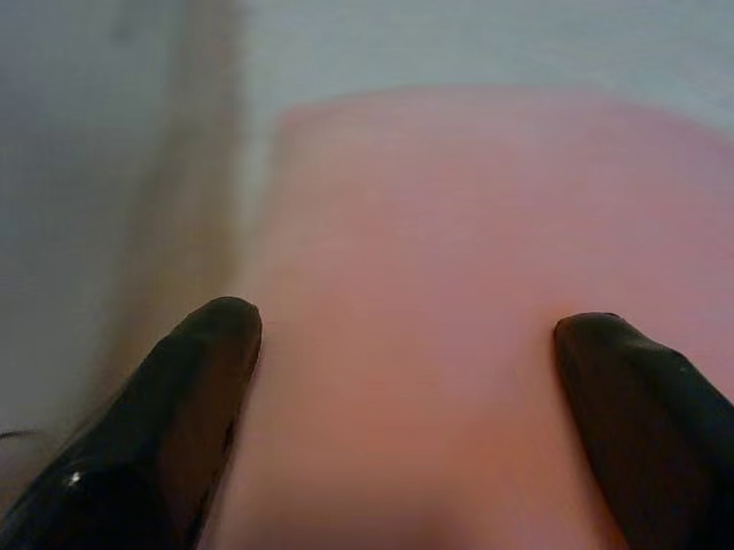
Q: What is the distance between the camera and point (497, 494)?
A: Approximately 8.1 cm.
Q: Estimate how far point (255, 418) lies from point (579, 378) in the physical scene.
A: I get 6.4 cm.
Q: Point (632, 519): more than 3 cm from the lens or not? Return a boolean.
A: true
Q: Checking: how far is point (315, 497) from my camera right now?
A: It's 8.1 cm away.
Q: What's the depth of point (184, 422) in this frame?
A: Roughly 6.5 cm.
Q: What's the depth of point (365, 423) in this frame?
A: 8.7 cm from the camera.
